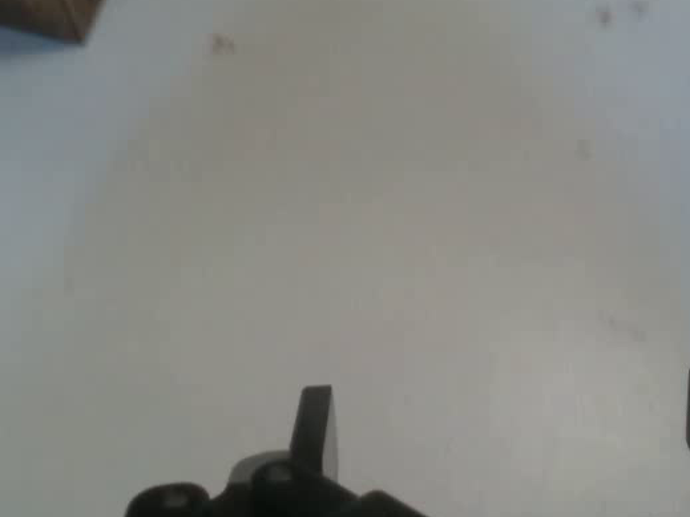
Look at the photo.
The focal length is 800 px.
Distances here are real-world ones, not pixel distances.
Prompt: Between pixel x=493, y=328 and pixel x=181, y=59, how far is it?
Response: 19.9cm

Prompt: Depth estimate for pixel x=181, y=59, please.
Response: 39.7cm

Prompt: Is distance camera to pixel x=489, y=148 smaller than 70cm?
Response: yep

